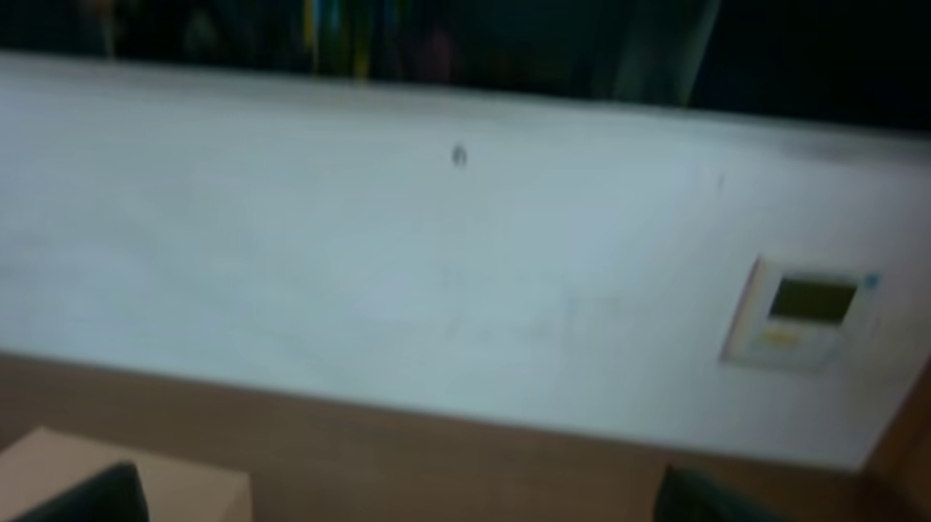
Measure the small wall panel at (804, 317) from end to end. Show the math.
True size ≈ 14.5 cm
Endpoints: (740, 309), (870, 326)
Size in pixels = √((870 − 740)² + (326 − 309)²) = 131 px
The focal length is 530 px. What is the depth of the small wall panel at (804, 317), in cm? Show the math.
Distance from the camera = focal length × true size ÷ size in pixels = 530 × 14.5 ÷ 131 = 58.7 cm
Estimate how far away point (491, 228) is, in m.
0.596
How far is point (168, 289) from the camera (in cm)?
67.8
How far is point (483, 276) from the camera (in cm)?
62.0
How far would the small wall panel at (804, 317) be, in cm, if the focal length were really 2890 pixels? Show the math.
Distance from the camera = focal length × true size ÷ size in pixels = 2890 × 14.5 ÷ 131 = 319.9 cm
